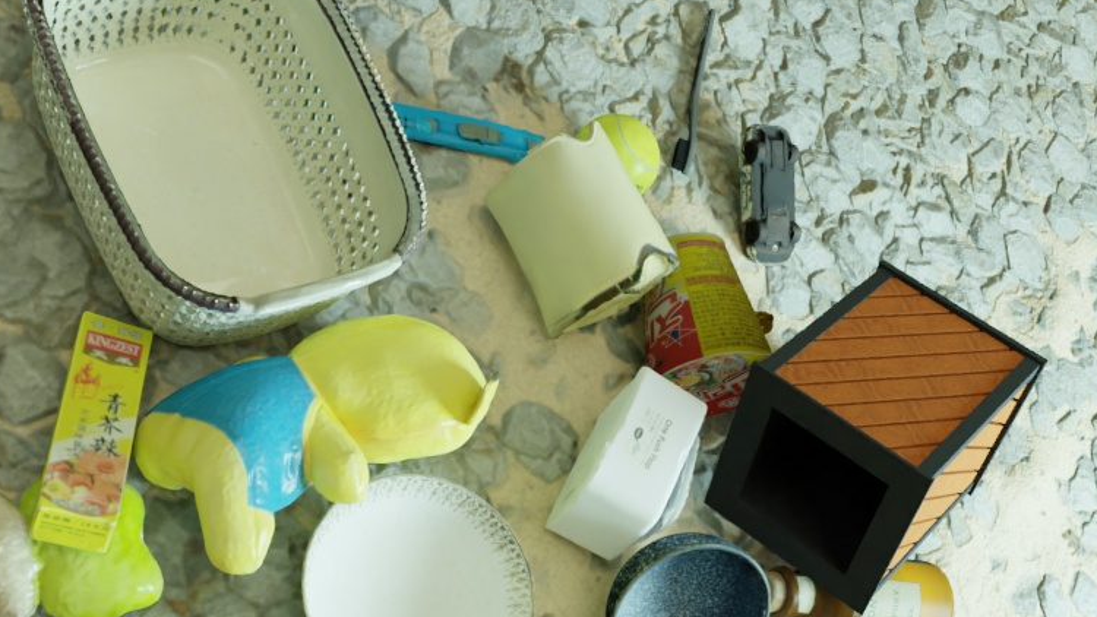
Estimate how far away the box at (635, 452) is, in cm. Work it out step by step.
Edge pixels: (677, 384), (590, 552)
Physical size: about 12.7 cm
Apparent size = sqrt((677 - 590)^2 + (552 - 384)^2) = 189 px
Focal length: about 1340 px
Depth = focal length * physical size / apparent size = 1340 * 12.7 / 189 = 90.0 cm
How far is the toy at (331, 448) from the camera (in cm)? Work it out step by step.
Edge pixels: (208, 558), (497, 383)
Physical size: about 19.7 cm
Apparent size = sqrt((497 - 208)^2 + (558 - 383)^2) = 338 px
Depth = focal length * physical size / apparent size = 1340 * 19.7 / 338 = 78.1 cm
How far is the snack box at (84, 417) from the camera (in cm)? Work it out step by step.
Edge pixels: (120, 321), (68, 547)
Physical size: about 12.8 cm
Apparent size = sqrt((120 - 68)^2 + (547 - 321)^2) = 232 px
Depth = focal length * physical size / apparent size = 1340 * 12.8 / 232 = 73.9 cm
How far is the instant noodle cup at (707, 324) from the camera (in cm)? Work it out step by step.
Edge pixels: (709, 234), (709, 415)
Physical size: about 13.2 cm
Apparent size = 415 - 234 = 181 px
Depth = focal length * physical size / apparent size = 1340 * 13.2 / 181 = 97.7 cm
